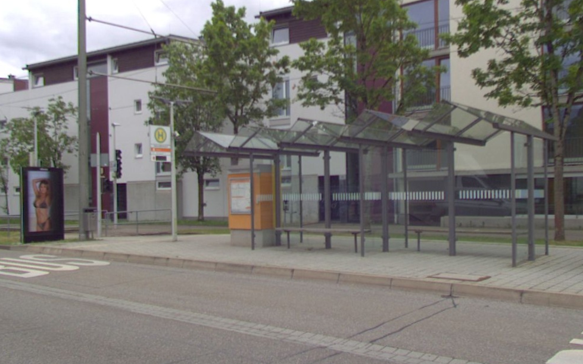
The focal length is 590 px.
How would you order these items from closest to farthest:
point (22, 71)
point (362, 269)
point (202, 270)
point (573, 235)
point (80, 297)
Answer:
point (80, 297)
point (362, 269)
point (202, 270)
point (573, 235)
point (22, 71)

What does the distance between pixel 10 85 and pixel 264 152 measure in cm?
4171

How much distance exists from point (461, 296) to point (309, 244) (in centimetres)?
703

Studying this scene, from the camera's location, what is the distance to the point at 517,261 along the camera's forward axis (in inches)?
401

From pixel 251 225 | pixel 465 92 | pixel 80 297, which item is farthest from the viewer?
pixel 465 92

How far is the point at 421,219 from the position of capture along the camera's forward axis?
97.9 feet

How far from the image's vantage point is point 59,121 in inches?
1493

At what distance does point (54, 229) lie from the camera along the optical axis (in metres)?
19.1

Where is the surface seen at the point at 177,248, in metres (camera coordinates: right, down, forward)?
(-2.92, 1.66, 15.11)

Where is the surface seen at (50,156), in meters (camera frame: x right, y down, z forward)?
(-15.26, -1.58, 37.08)

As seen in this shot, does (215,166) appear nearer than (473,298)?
No

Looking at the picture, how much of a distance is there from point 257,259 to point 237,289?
2568 mm

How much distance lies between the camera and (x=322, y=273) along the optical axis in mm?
10167

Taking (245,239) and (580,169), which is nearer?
(245,239)

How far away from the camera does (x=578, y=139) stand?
26.0m

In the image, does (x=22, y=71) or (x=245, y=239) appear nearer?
(x=245, y=239)

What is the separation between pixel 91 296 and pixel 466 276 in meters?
5.98

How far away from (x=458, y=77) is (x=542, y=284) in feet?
64.2

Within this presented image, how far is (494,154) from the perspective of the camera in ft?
83.8

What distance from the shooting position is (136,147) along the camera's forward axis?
123 ft

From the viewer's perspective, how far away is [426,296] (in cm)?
865

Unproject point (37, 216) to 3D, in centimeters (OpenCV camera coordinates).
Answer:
(-804, 105, 1853)

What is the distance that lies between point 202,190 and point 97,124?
11128 millimetres
